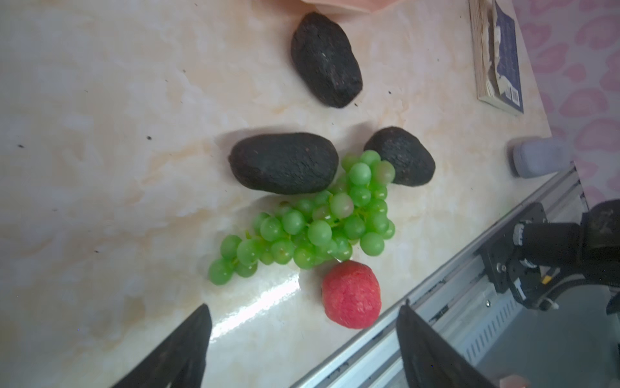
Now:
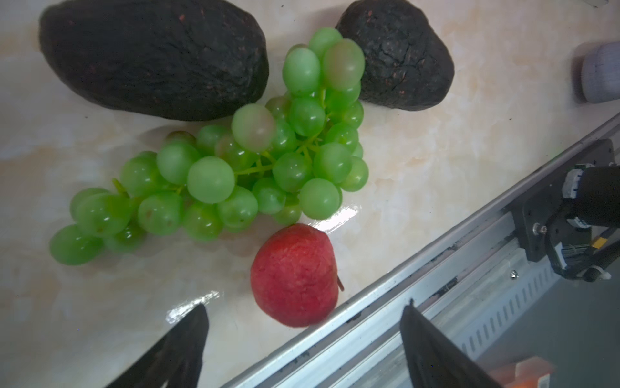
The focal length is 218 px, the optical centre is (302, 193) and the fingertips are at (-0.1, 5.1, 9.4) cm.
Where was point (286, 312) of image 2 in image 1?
[352, 317]
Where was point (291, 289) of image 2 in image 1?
[355, 301]
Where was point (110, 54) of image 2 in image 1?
[272, 167]
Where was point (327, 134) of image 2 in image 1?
[369, 204]
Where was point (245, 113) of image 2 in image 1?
[339, 199]
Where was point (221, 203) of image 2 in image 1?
[321, 246]
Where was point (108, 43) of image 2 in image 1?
[273, 162]
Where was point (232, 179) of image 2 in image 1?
[331, 233]
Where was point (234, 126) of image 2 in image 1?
[333, 205]
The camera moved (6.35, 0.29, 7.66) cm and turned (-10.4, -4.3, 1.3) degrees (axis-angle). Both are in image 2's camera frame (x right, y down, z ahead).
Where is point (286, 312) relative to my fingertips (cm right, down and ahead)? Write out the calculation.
Match in image 1: (352, 317)
Lens distortion: small
Without the rotation = (352, 317) rotated by (10.4, 4.3, -1.3) degrees = (367, 270)
Disparity in x = 367 − 286 = 81 px
Pixels from centre = 367 − 302 = 65 px
Depth = (focal length × move right − pixels from centre × move ahead) ÷ disparity = (218 × 6.35 − 65 × 7.66) ÷ 81 = (1384.3 − 497.9) ÷ 81 = 886.4 ÷ 81 = 10.9 cm
Right of the camera ≈ -0.8 cm
Down from the camera ≈ 5.6 cm
Offset = (right, down, depth) − fingertips = (-0.8, 5.6, 10.9) − (-0.1, 5.1, 9.4) = (-0.7, 0.5, 1.5) cm
If I closed now, would that point be between the fingertips? maybe
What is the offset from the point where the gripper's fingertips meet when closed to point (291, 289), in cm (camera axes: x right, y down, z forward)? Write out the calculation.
Match in image 1: (355, 301)
Lens distortion: small
Without the rotation = (355, 301) rotated by (10.4, 4.3, -1.3) degrees = (370, 256)
Disparity in x = 370 − 291 = 79 px
Pixels from centre = 370 − 302 = 68 px
Depth = (focal length × move right − pixels from centre × move ahead) ÷ disparity = (218 × 6.35 − 68 × 7.66) ÷ 79 = (1384.3 − 520.88) ÷ 79 = 863.42 ÷ 79 = 10.9 cm
Right of the camera ≈ -0.6 cm
Down from the camera ≈ 4.5 cm
Offset = (right, down, depth) − fingertips = (-0.6, 4.5, 10.9) − (-0.1, 5.1, 9.4) = (-0.5, -0.6, 1.5) cm
If I closed now, would that point be between the fingertips? no
